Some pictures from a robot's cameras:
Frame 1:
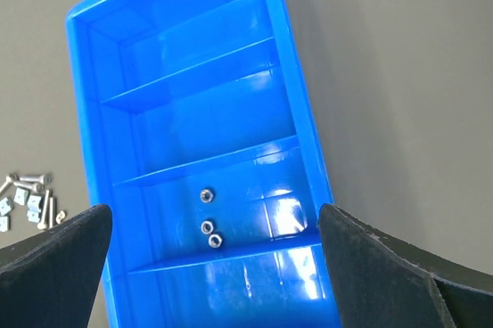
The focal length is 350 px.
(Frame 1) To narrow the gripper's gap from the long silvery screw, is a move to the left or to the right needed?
Left.
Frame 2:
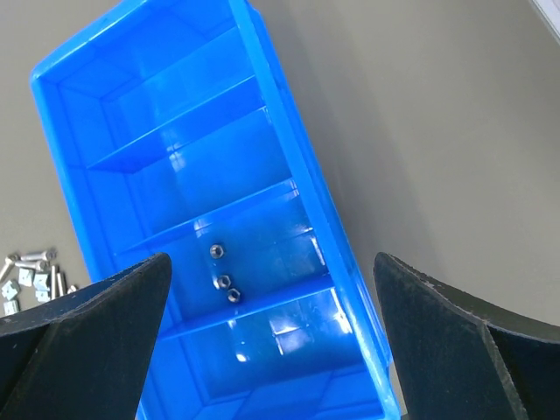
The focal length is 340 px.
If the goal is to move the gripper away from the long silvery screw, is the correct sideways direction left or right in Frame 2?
Right.
